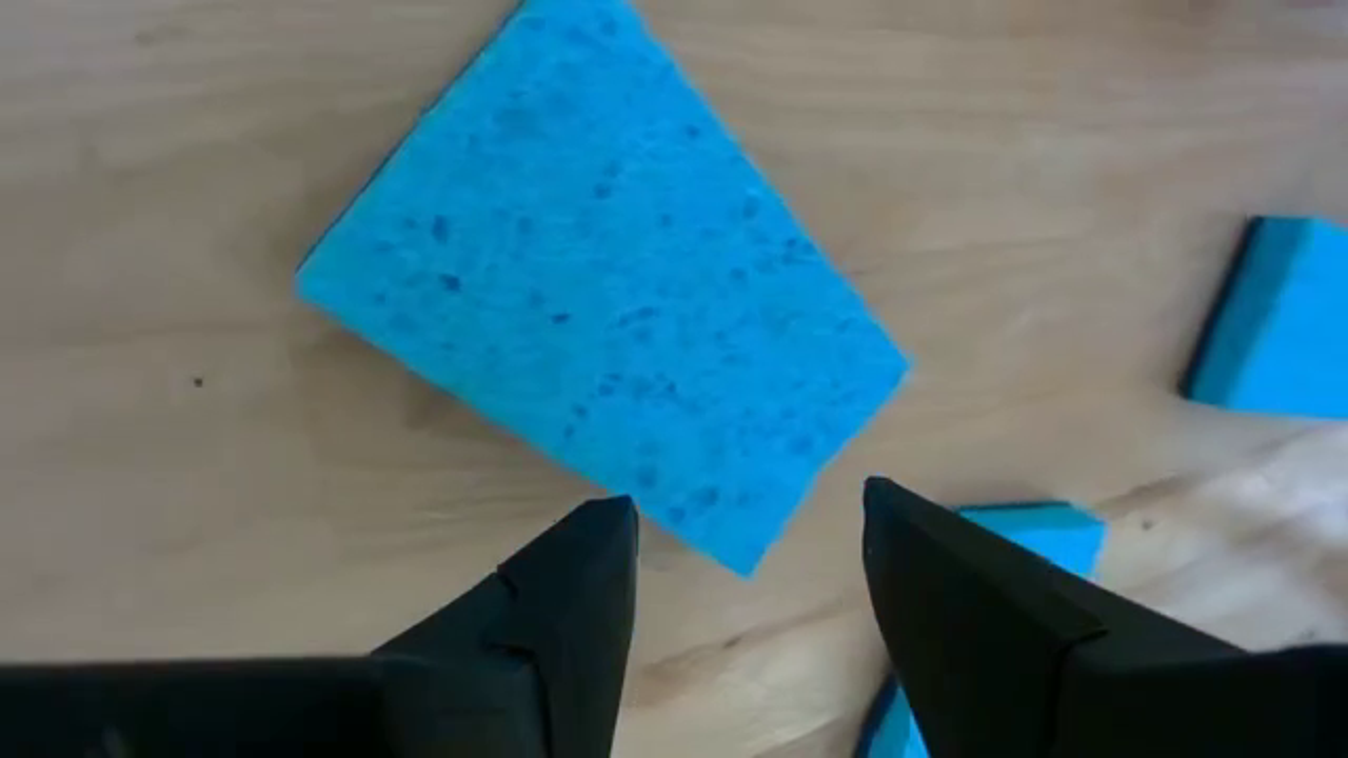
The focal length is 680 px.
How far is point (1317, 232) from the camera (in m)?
0.211
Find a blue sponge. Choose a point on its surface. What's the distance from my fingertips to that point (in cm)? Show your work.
Where the fingertips would meet: pixel (743, 505), depth ≈ 11.0 cm
Blue sponge: pixel (569, 255), depth ≈ 10.4 cm
Forward = object depth − fingertip depth = 10.4 − 11.0 = -0.6 cm
Right of the fingertips ≈ -2.7 cm
Down from the fingertips ≈ -3.9 cm
Total distance = √(forward² + right² + down²) = √((-0.6)² + (-2.7)² + (-3.9)²) = 4.8 cm
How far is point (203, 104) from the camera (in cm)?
9.1
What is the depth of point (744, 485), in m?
0.135
